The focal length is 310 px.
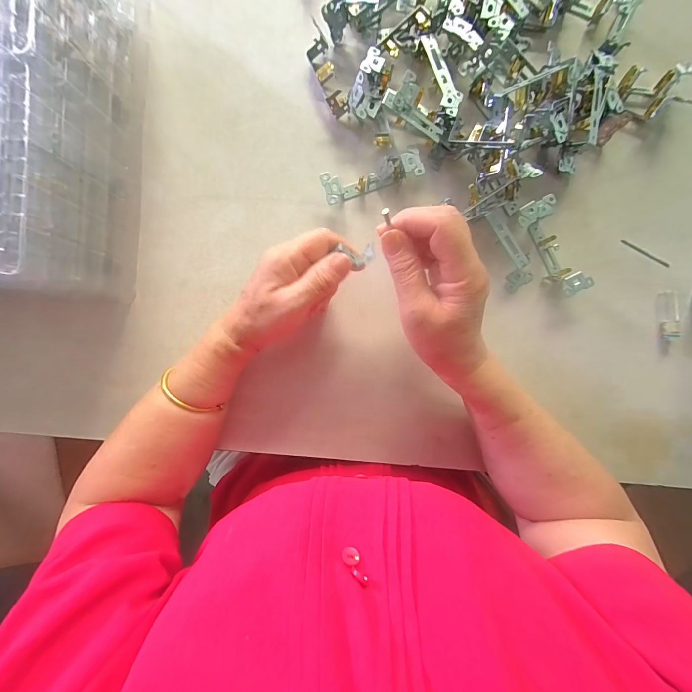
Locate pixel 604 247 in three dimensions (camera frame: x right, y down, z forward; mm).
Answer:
(287, -109, 341)

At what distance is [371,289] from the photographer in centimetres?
33.7

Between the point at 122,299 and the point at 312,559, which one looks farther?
the point at 122,299

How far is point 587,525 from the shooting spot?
266 mm

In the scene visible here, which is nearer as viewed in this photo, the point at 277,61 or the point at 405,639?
the point at 405,639

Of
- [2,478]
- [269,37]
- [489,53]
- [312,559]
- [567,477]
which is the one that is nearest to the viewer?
[312,559]

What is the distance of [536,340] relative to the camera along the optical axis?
0.351m

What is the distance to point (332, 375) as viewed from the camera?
1.150 feet

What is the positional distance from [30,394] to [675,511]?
1.578 m

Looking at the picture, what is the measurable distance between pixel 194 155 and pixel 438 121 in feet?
0.875

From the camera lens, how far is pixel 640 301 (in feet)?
1.142

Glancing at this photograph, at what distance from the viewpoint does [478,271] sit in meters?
0.217

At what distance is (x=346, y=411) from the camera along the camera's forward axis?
34.8 centimetres

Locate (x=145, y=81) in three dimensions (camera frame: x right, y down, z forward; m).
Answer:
(-0.221, -0.291, 0.338)

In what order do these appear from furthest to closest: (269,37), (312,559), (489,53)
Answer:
(269,37) → (489,53) → (312,559)

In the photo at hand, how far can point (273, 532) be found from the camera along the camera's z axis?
21.4cm

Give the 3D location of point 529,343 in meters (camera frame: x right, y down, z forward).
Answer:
(0.210, -0.003, 0.351)

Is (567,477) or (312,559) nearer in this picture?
(312,559)

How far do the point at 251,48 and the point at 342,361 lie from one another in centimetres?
36.1

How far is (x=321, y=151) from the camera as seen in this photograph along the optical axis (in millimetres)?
340

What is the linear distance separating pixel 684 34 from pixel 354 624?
2.151 ft

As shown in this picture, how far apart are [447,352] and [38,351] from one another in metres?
0.454

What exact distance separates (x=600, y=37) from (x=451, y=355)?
40.5cm
